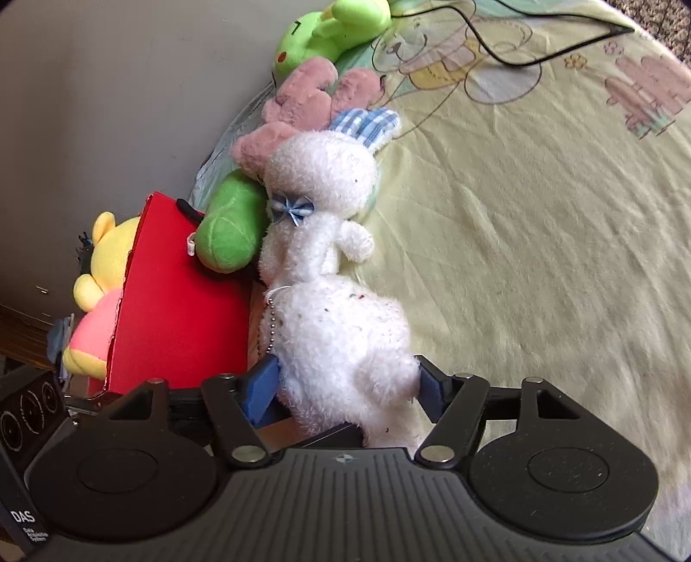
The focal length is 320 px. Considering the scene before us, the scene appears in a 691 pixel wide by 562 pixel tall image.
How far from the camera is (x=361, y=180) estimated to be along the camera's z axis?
20.1 cm

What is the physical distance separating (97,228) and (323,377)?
0.875ft

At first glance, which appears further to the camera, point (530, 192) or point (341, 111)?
point (341, 111)

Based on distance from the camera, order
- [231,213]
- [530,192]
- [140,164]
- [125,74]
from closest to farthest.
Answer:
1. [530,192]
2. [231,213]
3. [125,74]
4. [140,164]

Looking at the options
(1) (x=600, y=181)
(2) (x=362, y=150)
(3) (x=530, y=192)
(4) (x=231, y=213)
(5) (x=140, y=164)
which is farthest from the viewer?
(5) (x=140, y=164)

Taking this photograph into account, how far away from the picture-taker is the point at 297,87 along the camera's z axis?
0.256 metres

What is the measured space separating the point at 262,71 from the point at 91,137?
1.539 feet

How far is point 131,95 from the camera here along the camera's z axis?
1.582 feet

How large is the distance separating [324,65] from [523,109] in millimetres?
197

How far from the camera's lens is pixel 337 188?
0.637 ft

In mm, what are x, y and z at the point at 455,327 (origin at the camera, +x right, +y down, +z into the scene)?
(56, 23, 158)

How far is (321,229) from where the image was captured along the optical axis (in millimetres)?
195

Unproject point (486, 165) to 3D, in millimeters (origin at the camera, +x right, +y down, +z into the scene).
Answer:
(83, -70, 171)

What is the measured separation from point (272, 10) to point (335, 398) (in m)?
0.585

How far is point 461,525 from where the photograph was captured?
1.49 inches

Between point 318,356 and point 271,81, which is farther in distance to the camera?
point 271,81

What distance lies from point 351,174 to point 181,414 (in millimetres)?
166

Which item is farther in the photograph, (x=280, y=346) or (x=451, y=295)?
(x=451, y=295)

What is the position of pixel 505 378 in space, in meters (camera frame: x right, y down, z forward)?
(0.073, 0.044, 0.131)

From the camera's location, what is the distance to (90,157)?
594 millimetres

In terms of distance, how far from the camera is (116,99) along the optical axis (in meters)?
0.477

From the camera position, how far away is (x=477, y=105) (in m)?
0.186

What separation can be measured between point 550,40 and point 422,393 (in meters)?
0.252
